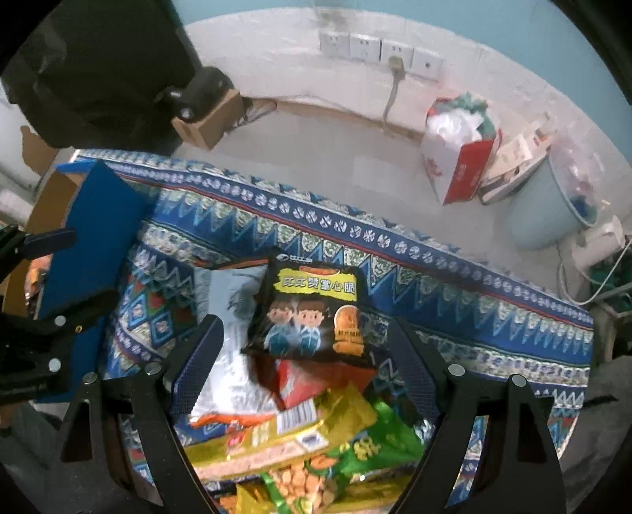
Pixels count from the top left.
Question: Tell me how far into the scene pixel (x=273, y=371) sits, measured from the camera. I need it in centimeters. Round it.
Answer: 17 cm

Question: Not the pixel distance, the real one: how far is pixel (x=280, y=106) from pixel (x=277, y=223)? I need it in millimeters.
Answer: 761 mm

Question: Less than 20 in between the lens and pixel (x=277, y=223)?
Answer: yes

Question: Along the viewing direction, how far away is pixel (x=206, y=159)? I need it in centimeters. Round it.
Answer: 77 cm

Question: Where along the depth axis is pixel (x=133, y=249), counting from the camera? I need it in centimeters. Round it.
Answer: 26 cm

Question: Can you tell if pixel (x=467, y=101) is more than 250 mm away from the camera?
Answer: yes

